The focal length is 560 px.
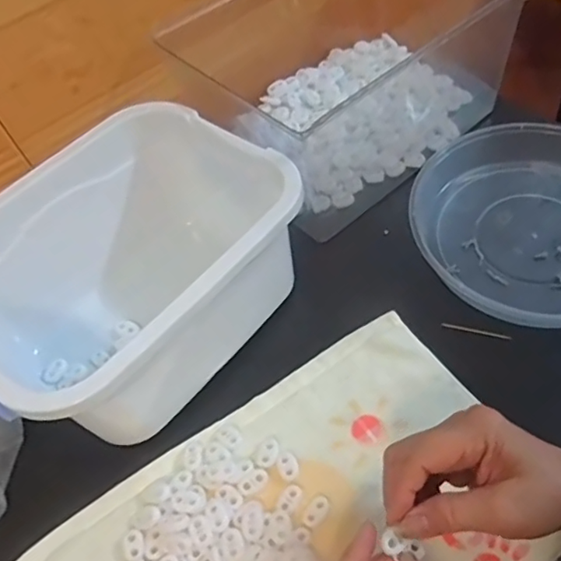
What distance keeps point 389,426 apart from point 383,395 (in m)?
0.026

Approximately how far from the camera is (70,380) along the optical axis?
0.502 metres

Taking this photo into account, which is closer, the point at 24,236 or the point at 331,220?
the point at 24,236

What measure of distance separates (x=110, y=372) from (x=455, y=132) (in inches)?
17.22

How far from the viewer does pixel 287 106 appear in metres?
0.629

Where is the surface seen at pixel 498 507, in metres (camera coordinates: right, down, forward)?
(0.116, 0.122, 0.277)

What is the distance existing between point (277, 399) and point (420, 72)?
432 millimetres

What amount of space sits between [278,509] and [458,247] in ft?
0.940

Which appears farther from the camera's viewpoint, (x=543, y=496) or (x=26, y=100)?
(x=26, y=100)

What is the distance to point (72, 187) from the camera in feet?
1.672

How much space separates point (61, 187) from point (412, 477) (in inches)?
14.51

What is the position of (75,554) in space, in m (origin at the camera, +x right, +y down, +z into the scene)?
(-0.141, 0.193, 0.409)

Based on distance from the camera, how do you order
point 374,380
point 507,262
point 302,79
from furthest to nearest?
1. point 302,79
2. point 507,262
3. point 374,380

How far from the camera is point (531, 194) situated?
54.6 centimetres

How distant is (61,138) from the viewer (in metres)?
0.554

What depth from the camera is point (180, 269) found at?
59.2 centimetres

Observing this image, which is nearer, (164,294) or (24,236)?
(24,236)

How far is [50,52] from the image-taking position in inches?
20.17

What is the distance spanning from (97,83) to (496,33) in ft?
1.308

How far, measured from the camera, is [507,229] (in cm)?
52.2

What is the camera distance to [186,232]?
22.68 inches

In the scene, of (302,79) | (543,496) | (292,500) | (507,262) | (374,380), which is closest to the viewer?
(543,496)

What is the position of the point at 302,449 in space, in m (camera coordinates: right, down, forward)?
(0.018, 0.129, 0.420)
